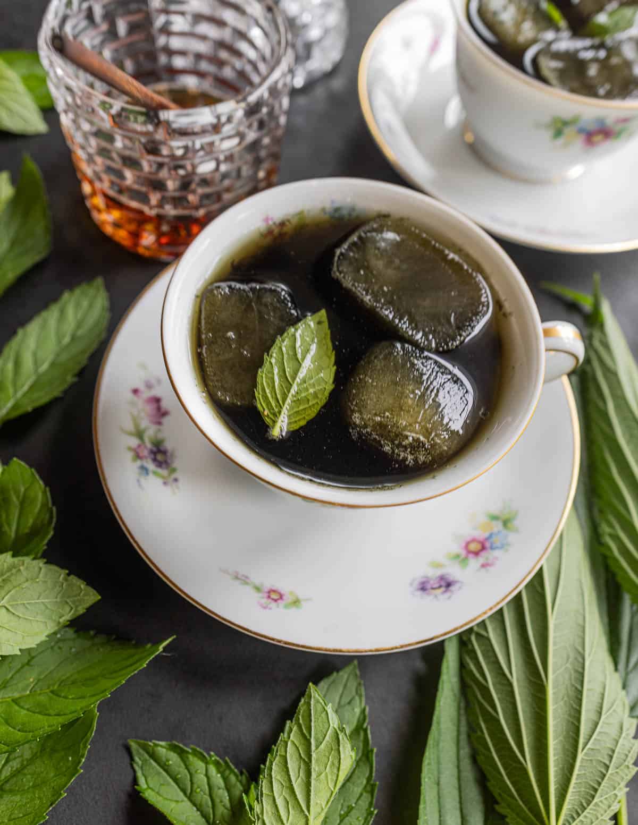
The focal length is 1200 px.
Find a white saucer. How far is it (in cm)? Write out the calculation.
Position in the image: (315, 542)
Endpoints: (100, 469), (536, 568)
Apparent span = sqrt((536 - 100)^2 + (568 - 469)^2) = 447 px
Real span: about 12.3 cm
Distance from the camera = focal length * real span / apparent span = 1200 * 12.3 / 447 = 33.0 cm
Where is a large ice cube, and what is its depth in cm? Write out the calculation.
Position in the image: (412, 283)
Endpoints: (346, 240), (479, 326)
Apparent span = sqrt((479 - 346)^2 + (326 - 240)^2) = 158 px
Real span: about 4.3 cm
Distance from the camera = focal length * real span / apparent span = 1200 * 4.3 / 158 = 32.7 cm
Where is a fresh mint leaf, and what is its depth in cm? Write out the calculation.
Position in the image: (296, 375)
Endpoints: (273, 436), (322, 309)
Apparent span = sqrt((322 - 273)^2 + (436 - 309)^2) = 136 px
Real span: about 3.6 cm
Distance from the camera = focal length * real span / apparent span = 1200 * 3.6 / 136 = 31.8 cm
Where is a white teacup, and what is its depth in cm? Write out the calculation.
Position in the image: (426, 214)
Endpoints: (171, 277), (564, 373)
Apparent span = sqrt((564 - 171)^2 + (373 - 277)^2) = 405 px
Real span: about 10.6 cm
Distance from the camera = focal length * real span / apparent span = 1200 * 10.6 / 405 = 31.4 cm
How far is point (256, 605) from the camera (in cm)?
31.8
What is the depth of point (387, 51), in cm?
42.3
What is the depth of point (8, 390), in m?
0.35
